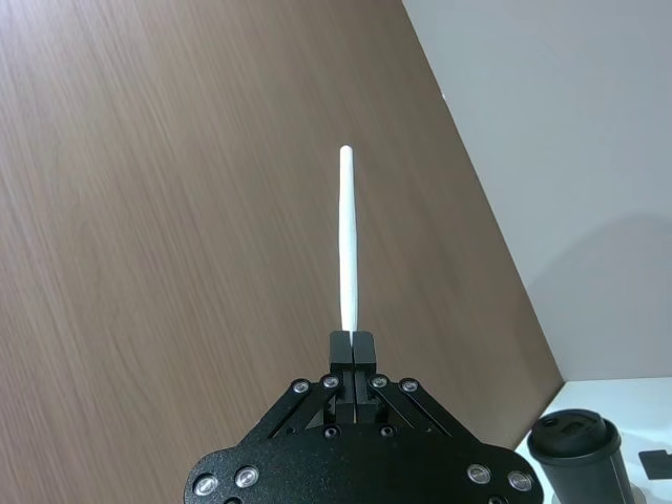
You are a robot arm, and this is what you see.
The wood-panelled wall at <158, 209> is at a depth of 38.8 cm.
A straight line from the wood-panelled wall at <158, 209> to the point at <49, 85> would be 13.7 cm long.
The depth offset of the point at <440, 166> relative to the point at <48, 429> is 40.5 cm.
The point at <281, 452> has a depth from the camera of 11.5 cm.
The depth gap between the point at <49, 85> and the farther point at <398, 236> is 23.7 cm.
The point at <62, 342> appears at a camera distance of 31.7 cm.
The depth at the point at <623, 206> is 62.9 cm.
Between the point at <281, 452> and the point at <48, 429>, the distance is 27.8 cm.
